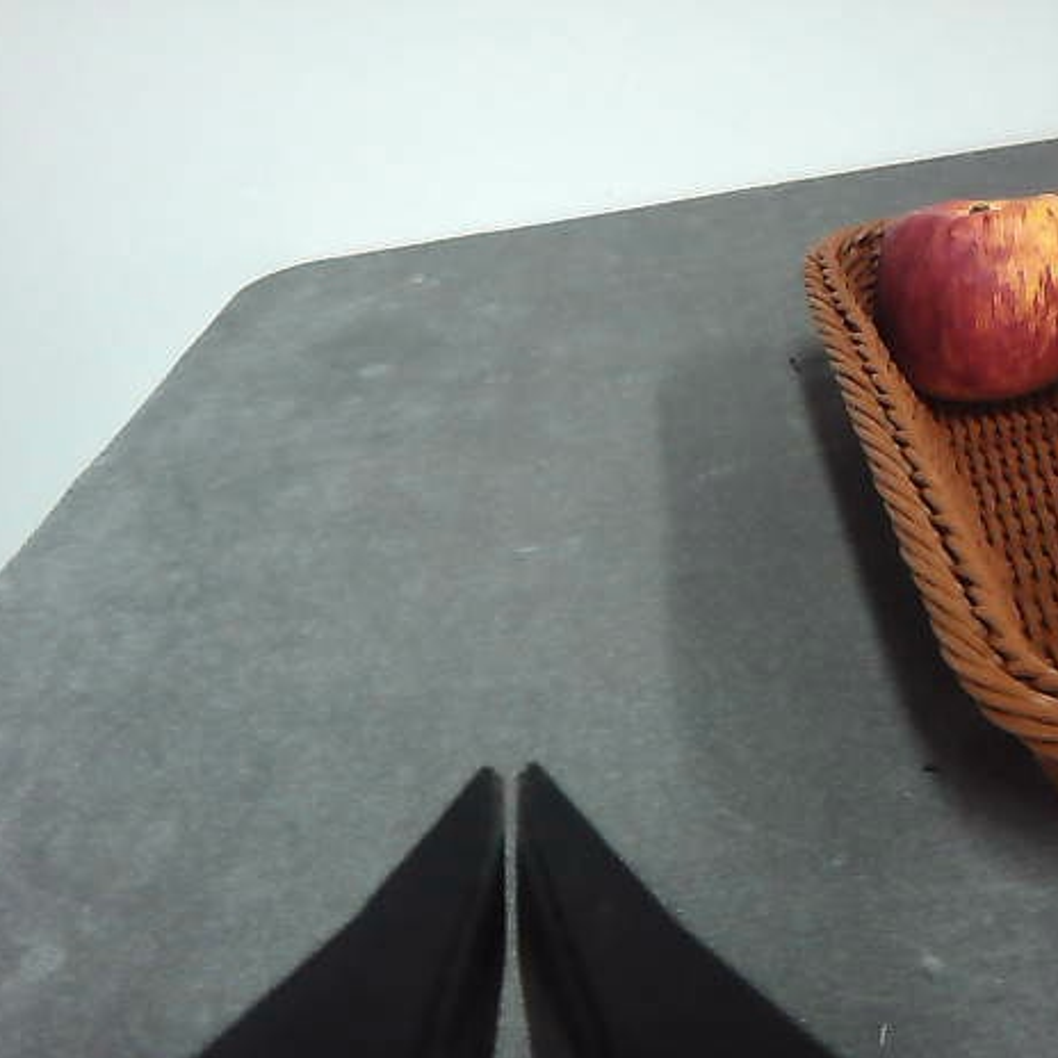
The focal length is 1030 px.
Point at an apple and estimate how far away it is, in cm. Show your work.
Pixel: (983, 295)
Edge pixels: (977, 201), (991, 397)
Span in pixels = sqrt((991 - 977)**2 + (397 - 201)**2) = 196 px
Actual span ~ 6.6 cm
Depth = focal length * actual span / span in pixels = 1030 * 6.6 / 196 = 34.7 cm
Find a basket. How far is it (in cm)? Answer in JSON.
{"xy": [1029, 507], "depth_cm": 32.5}
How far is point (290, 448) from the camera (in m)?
0.488
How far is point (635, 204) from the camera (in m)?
0.698
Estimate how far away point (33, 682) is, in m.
0.368
